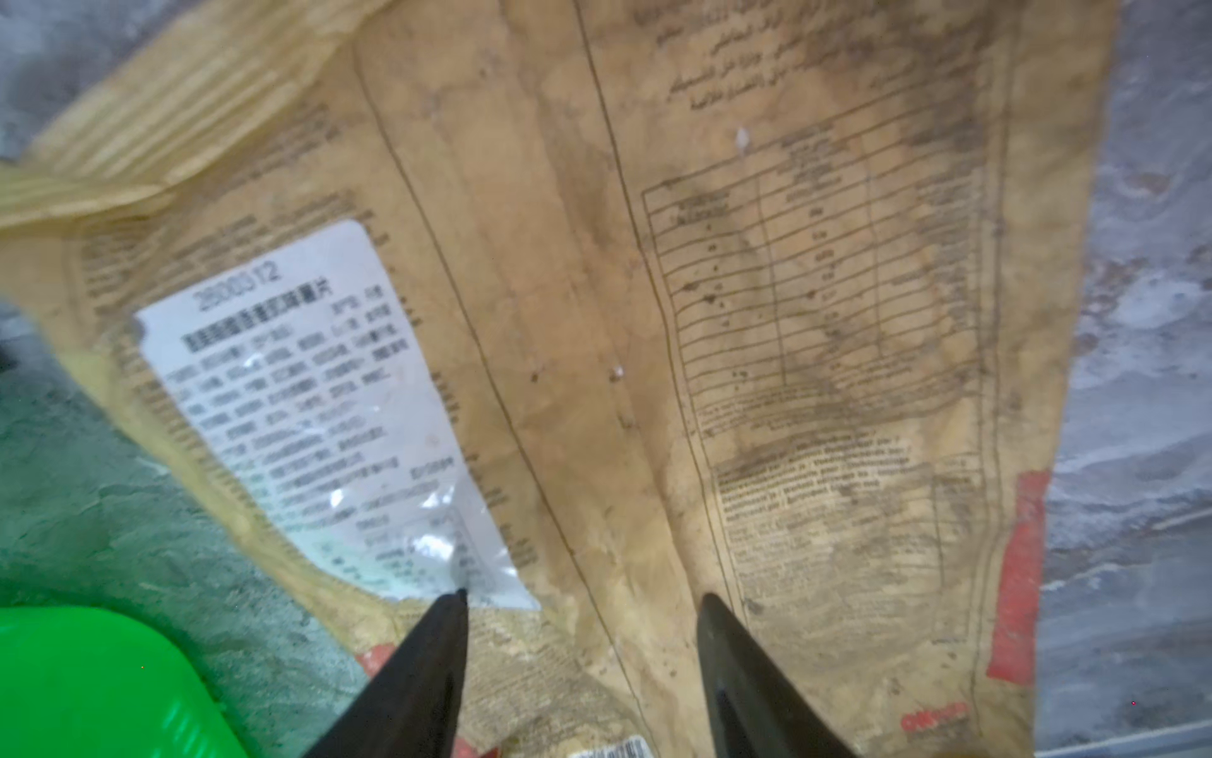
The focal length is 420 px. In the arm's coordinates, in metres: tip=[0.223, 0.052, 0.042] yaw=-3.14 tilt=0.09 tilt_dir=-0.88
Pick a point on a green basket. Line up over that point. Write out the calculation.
Green basket: pixel (103, 693)
Spot straight below the gripper: (591, 521)
Error right in the picture ~ -0.153 m
Error up in the picture ~ -0.057 m
Picture right, in the arm's axes = (cos(yaw), sin(yaw)) = (cos(-3.14), sin(-3.14)) = (-1.000, -0.002)
Picture up, in the arm's axes = (-sin(yaw), cos(yaw)) = (0.002, -1.000)
Move = error right * picture right + error up * picture up = -0.153 * (-1.000, -0.002) + (-0.057) * (0.002, -1.000) = (0.153, 0.057) m
New position = tip + move = (0.223, 0.052) + (0.153, 0.057) = (0.376, 0.109) m
Length of the move = sqrt(0.153**2 + 0.057**2) = 0.163 m
Lined up before the move (within 0.02 m)? 0.163 >= 0.02, so no
